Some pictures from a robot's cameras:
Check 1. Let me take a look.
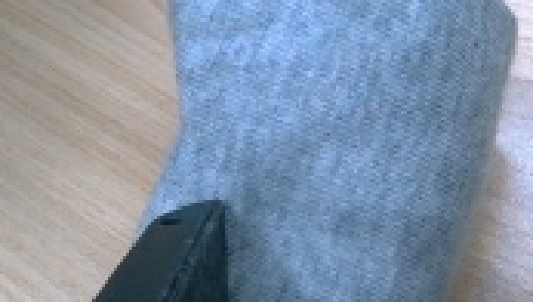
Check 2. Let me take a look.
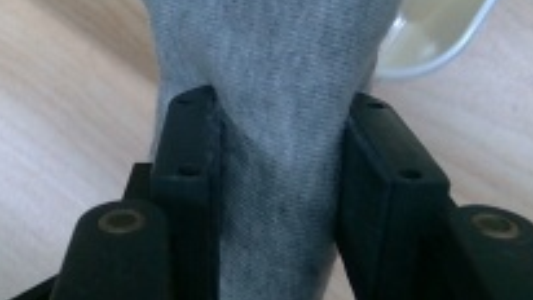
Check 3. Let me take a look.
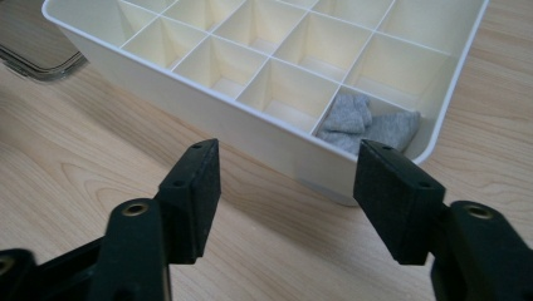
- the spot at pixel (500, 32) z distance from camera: 26.7cm.
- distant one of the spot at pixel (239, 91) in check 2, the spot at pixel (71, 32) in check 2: The spot at pixel (71, 32) in check 2.
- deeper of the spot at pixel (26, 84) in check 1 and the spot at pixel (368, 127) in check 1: The spot at pixel (26, 84) in check 1.
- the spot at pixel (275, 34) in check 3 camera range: 26.3cm.
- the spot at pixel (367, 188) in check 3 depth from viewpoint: 9.4cm.
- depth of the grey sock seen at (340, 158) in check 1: 8.7cm.
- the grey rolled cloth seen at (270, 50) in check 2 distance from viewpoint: 8.7cm.
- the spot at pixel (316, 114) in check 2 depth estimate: 9.0cm.
